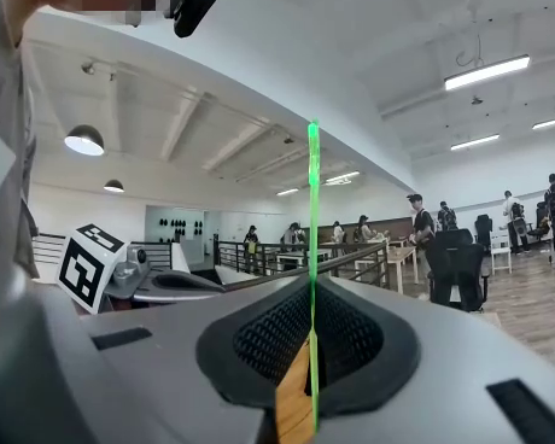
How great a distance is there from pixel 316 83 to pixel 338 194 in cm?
507.6

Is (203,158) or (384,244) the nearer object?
(384,244)

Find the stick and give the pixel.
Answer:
(313, 237)

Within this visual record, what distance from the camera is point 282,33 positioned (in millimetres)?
1179

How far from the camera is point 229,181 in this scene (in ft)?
23.00

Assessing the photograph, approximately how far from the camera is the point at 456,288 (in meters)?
1.09

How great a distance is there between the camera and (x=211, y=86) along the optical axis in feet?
3.21

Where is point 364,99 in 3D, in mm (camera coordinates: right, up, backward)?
(1338, 1934, -2244)

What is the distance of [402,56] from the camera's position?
146.9 centimetres

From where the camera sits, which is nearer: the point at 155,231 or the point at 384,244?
the point at 384,244

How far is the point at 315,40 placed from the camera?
151.3cm

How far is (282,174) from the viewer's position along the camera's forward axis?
6.08 metres

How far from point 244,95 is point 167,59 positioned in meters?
0.54

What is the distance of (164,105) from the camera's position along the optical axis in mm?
3075

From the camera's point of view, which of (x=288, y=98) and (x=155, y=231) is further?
(x=155, y=231)

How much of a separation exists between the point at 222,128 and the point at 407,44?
13.041 ft

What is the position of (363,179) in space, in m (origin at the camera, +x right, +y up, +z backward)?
(2.880, 1.399, -5.519)

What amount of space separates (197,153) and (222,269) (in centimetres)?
372.7
